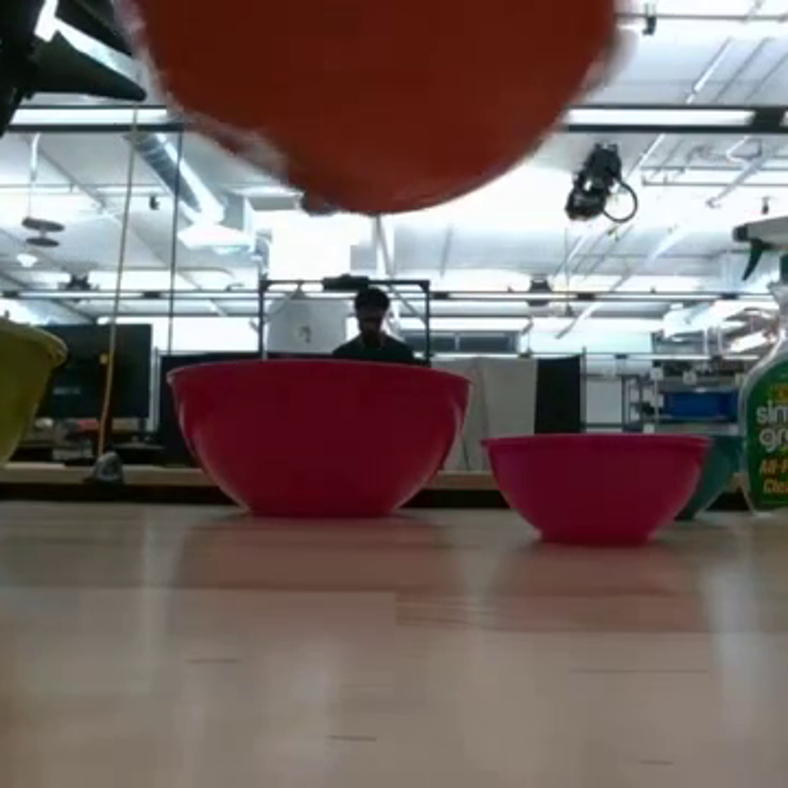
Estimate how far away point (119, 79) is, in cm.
52.1
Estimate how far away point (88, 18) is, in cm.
46.3
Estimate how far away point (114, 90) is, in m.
0.513
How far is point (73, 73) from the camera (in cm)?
50.0
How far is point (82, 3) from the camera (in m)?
0.454
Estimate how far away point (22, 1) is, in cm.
47.1
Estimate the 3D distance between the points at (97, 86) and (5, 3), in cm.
7.2
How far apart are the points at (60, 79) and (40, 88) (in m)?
0.015
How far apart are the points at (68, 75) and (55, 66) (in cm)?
1.0
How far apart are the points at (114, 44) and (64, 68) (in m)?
0.044
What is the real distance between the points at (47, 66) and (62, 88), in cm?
1.6
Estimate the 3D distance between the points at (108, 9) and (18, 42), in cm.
6.7
